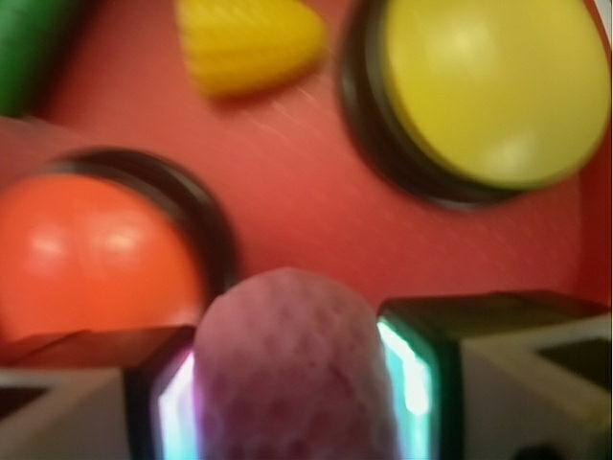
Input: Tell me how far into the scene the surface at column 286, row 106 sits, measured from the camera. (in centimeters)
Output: 11.4 centimeters
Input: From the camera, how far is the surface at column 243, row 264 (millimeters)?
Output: 125 millimeters
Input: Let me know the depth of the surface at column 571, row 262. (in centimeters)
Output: 12.3 centimeters
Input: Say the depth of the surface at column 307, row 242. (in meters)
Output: 0.124 meters
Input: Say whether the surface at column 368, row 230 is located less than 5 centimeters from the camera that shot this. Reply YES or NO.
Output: NO
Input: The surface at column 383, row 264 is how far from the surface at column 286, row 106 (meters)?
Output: 0.071 meters
